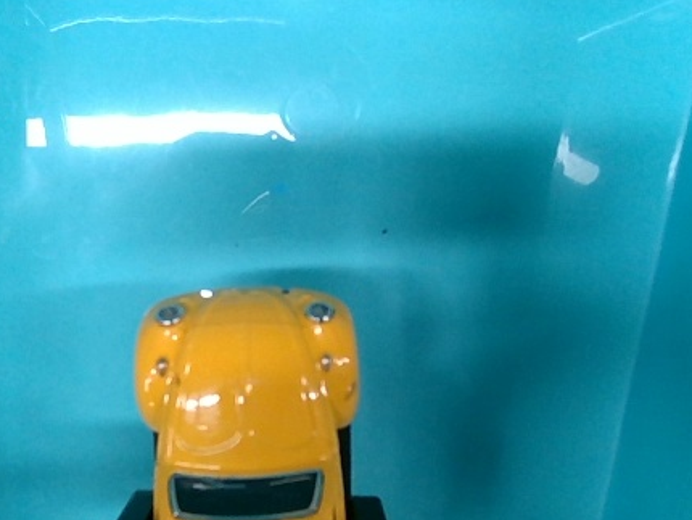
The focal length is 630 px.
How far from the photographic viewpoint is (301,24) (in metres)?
0.180

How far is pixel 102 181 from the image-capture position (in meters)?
0.180

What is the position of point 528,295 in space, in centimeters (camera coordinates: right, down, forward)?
(5.6, 1.1, 19.8)

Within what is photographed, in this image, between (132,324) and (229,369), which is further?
(132,324)

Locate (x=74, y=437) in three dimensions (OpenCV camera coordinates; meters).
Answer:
(-0.087, 0.057, 0.190)

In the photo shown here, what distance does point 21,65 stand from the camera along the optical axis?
173 millimetres

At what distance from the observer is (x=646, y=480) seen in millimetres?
196

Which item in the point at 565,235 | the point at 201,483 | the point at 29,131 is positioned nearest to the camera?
the point at 201,483

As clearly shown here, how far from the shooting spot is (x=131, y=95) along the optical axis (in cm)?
17.8

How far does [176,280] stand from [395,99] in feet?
0.275

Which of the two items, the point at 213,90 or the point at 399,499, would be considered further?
the point at 399,499

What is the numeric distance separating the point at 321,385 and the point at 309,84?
0.093 metres

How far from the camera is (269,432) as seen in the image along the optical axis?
123 millimetres

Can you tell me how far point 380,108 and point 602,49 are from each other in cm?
6.5

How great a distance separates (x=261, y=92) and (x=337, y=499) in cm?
11.5

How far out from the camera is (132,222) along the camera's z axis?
183mm

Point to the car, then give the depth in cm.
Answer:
(245, 404), 12.3 cm

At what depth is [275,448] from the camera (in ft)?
0.401
